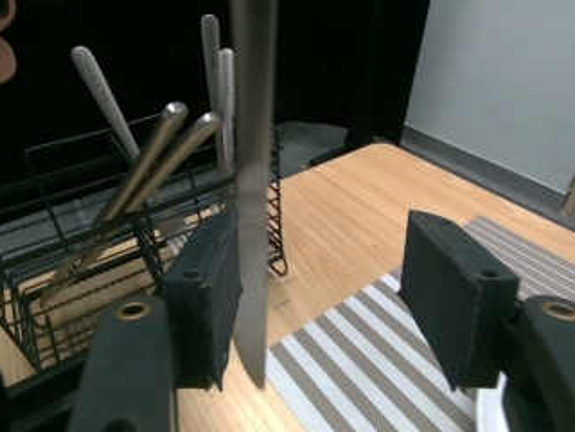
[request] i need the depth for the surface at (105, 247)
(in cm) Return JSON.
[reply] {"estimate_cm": 26.3}
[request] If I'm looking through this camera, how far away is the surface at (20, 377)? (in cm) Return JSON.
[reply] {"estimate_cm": 29.3}
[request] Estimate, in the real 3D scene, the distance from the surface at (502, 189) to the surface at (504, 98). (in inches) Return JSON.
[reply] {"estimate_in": 13.4}
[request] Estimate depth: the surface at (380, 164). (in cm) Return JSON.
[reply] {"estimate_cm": 53.1}
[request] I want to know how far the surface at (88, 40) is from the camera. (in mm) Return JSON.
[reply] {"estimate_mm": 1019}
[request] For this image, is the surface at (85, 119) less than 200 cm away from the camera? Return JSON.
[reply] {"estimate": true}
